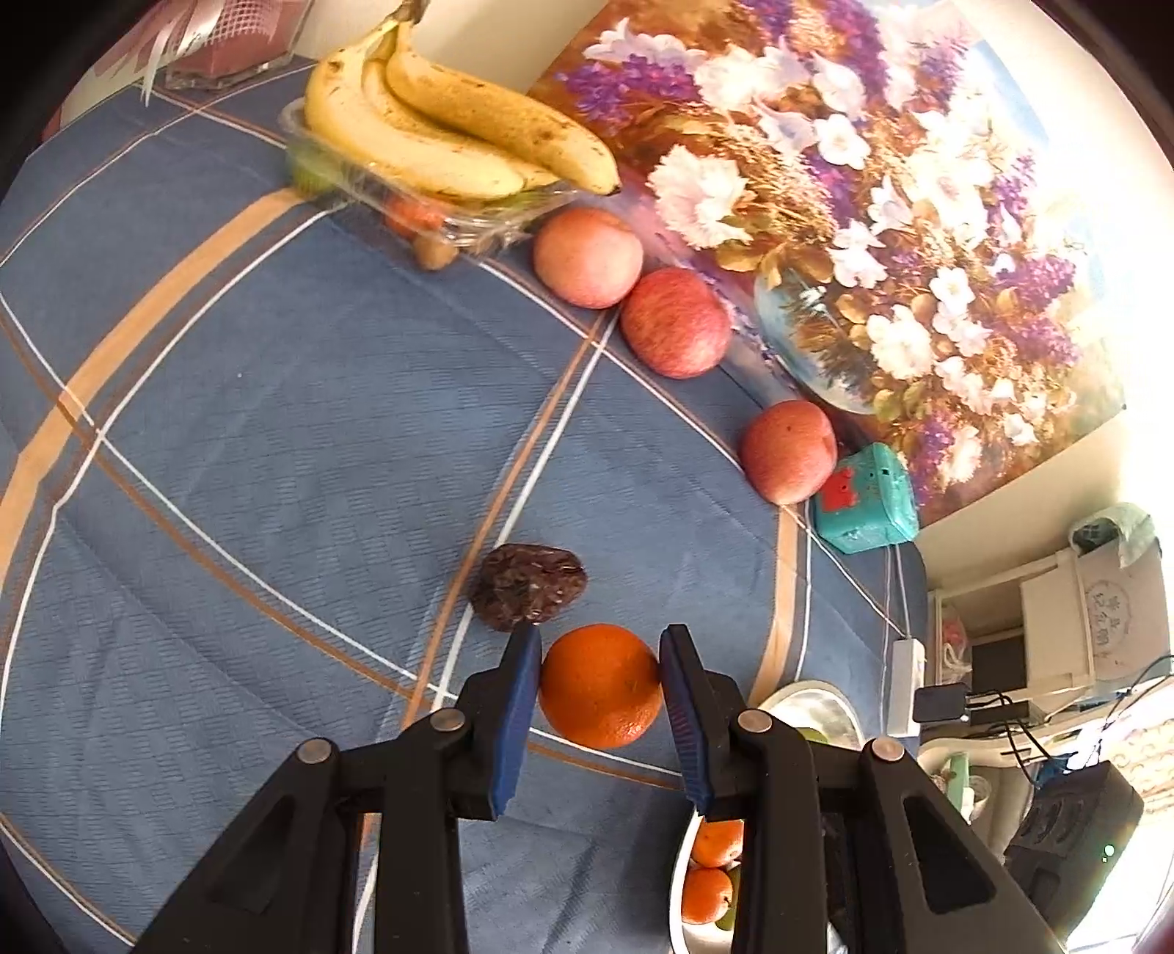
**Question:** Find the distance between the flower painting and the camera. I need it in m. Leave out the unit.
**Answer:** 0.231

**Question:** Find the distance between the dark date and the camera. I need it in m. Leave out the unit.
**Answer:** 0.177

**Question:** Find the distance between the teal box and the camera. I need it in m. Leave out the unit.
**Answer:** 0.334

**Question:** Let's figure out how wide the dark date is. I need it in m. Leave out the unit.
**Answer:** 0.036

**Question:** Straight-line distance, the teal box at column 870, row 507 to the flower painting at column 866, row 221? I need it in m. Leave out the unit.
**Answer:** 0.235

